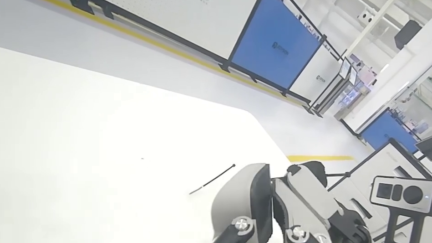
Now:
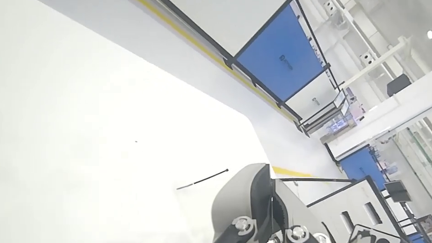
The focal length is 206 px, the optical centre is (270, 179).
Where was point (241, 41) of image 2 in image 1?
[232, 42]
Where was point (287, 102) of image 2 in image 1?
[291, 88]
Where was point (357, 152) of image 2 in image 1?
[378, 119]
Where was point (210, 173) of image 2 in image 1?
[216, 172]
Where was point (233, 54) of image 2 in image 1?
[226, 56]
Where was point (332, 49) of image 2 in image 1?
[326, 19]
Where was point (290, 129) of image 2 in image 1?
[300, 114]
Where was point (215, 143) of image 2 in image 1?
[219, 144]
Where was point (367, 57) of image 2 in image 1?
[365, 16]
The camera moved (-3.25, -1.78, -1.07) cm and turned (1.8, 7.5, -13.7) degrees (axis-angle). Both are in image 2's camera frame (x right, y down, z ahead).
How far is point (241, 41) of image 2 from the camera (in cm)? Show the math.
Match in image 1: (232, 42)
Lens distortion: small
Corrected for the turn = (232, 42) rotated by (-1.8, -7.5, 13.7) degrees = (238, 40)
Disparity in x = 238 - 241 = -3 px, too small to triangulate
Depth ~ 217.6 cm
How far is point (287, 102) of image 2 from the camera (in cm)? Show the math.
Match in image 1: (291, 88)
Lens distortion: small
Corrected for the turn = (291, 88) rotated by (-1.8, -7.5, 13.7) degrees = (284, 101)
Disparity in x = 284 - 287 = -3 px, too small to triangulate
Depth ~ 311.7 cm
